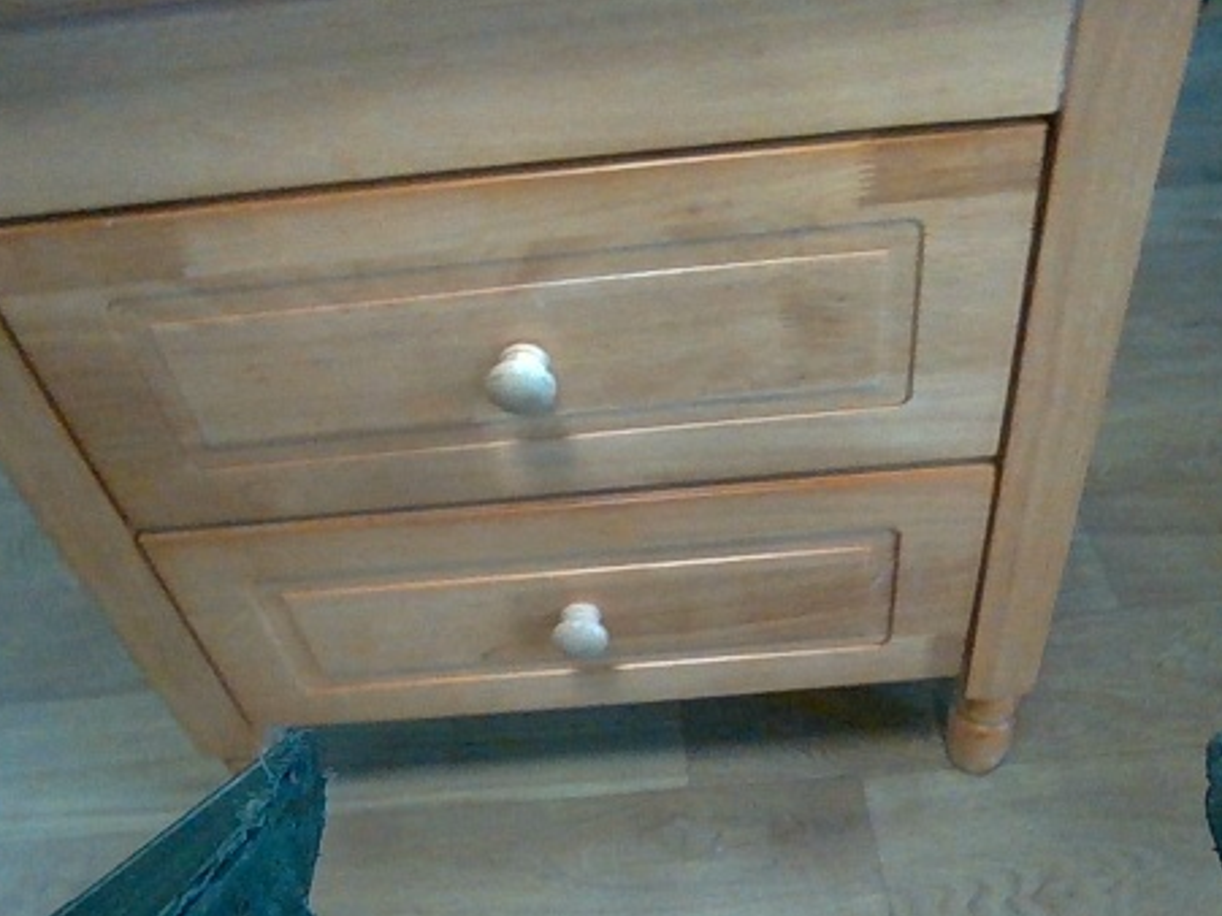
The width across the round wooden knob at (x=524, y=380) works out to 2.5 centimeters.
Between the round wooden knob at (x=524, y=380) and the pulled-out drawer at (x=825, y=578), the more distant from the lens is the pulled-out drawer.
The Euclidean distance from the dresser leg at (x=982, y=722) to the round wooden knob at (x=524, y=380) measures 34.3 centimeters.
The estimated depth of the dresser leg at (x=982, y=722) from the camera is 59.0 centimeters.
